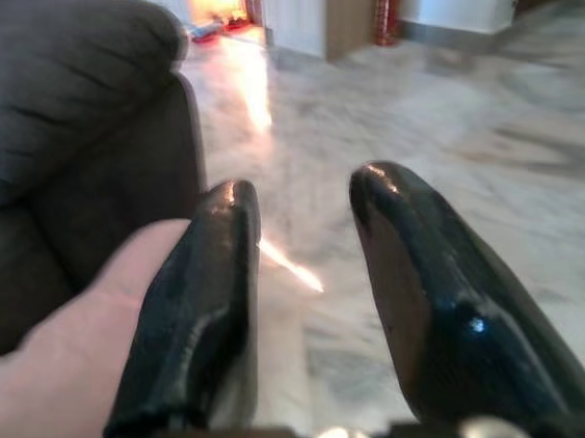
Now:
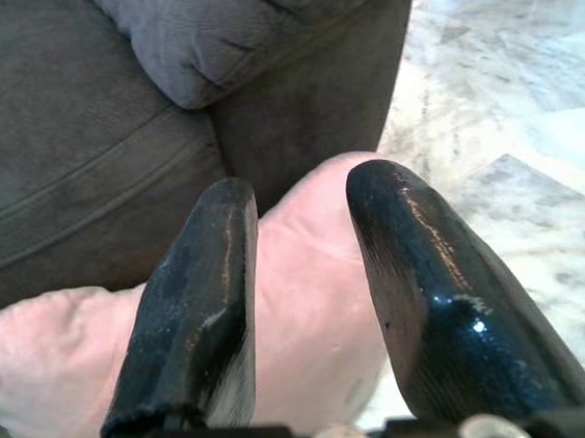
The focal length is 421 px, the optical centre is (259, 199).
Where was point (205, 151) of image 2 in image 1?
[19, 238]
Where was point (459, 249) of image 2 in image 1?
on the gripper
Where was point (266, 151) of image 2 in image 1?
[89, 231]
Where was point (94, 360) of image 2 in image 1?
out of view
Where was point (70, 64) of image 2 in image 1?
out of view
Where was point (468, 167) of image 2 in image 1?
[322, 219]
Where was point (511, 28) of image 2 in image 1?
[355, 99]
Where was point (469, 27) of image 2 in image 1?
[321, 101]
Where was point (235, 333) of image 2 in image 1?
on the gripper
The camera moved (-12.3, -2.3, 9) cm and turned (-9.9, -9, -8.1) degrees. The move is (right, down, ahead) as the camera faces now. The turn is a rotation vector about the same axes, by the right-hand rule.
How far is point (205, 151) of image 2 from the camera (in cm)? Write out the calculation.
Match in image 1: (19, 238)
Lens distortion: small
Corrected for the turn = (19, 238) rotated by (9.9, 9, 8.1) degrees = (101, 137)
Parallax in x = 101 - 205 = -104 px
Pixels from centre = 101 - 259 = -158 px
Depth = (focal length * move right - pixels from centre * move ahead) / parallax = (421 * (-12.3) - (-158) * 9) / (-104) = (-5178.3 - (-1422)) / (-104) = -3756.3 / (-104) = 36.1 cm
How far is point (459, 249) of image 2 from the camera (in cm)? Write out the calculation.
Match in image 1: it moves with the camera, so can't triangulate
Depth by eye ~ 6.2 cm
